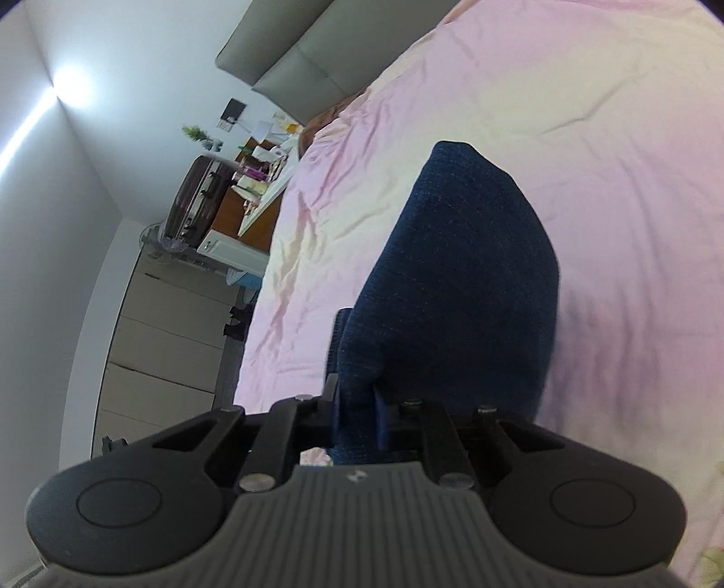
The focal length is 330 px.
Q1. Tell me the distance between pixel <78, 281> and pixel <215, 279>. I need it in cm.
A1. 116.0

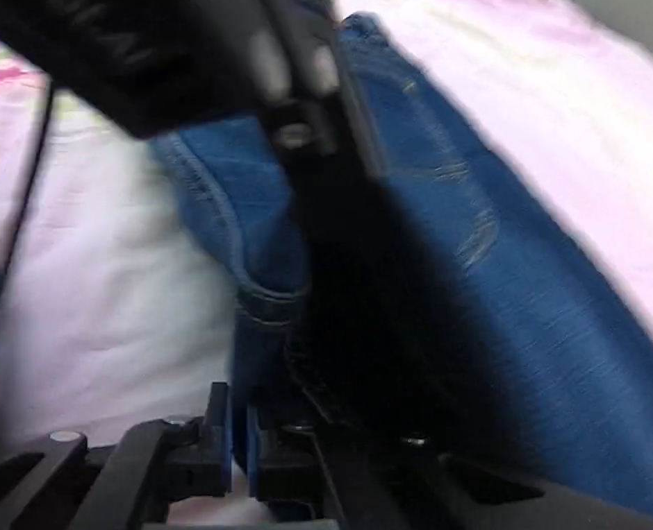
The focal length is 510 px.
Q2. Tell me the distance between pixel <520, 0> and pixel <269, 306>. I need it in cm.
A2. 77.9

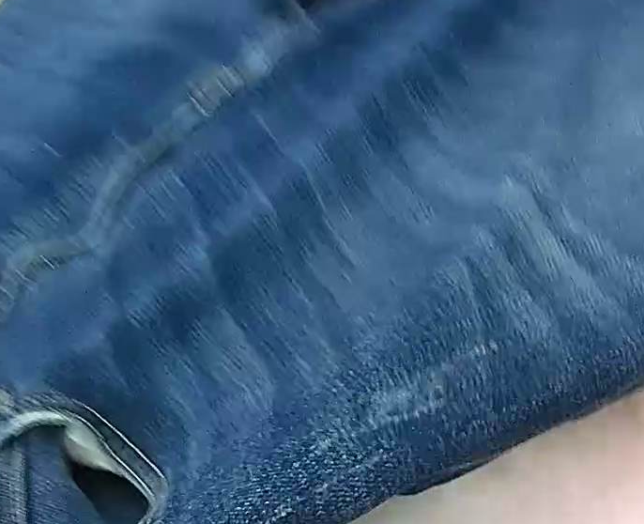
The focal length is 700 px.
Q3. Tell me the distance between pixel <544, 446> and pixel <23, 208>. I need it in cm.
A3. 22.0

